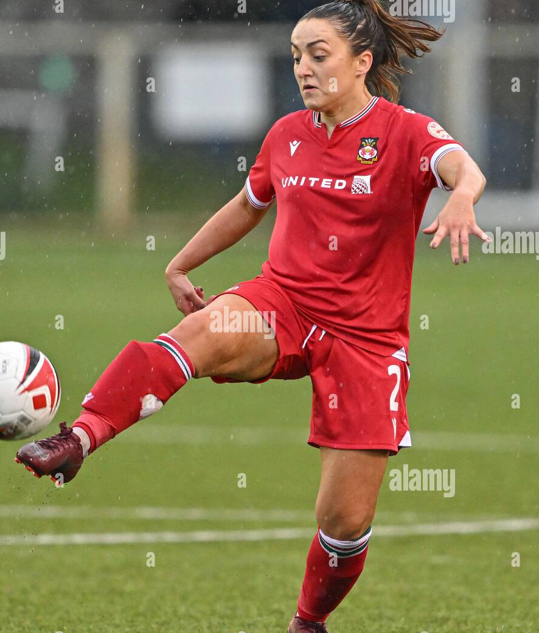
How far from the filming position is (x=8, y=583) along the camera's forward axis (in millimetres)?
6546

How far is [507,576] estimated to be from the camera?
22.3ft

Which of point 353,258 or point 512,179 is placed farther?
point 512,179

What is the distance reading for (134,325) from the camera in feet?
51.9

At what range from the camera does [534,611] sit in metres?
6.10

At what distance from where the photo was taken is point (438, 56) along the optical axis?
78.9 ft

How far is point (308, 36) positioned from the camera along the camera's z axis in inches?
202

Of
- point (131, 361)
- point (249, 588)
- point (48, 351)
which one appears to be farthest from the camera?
point (48, 351)

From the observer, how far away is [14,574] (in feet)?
22.1

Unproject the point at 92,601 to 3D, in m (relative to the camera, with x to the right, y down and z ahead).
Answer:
(-0.73, 1.17, 6.22)

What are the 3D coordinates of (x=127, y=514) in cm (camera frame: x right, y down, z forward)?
(-77, 106, 815)

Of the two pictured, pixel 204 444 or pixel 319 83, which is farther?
pixel 204 444

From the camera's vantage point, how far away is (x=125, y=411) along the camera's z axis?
15.1ft

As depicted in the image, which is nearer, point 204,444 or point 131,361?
point 131,361

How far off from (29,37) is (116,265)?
239 inches

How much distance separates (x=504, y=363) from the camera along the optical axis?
1434cm

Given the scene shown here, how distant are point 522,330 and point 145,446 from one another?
23.0ft

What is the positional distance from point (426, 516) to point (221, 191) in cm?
1659

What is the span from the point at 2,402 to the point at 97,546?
109 inches

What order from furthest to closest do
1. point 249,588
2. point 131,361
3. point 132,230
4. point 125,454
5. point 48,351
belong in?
point 132,230 → point 48,351 → point 125,454 → point 249,588 → point 131,361

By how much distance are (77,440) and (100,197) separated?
66.0 ft

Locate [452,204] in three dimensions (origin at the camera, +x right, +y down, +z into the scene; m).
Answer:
(0.54, -0.33, 4.50)

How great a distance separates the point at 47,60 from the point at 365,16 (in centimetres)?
2142
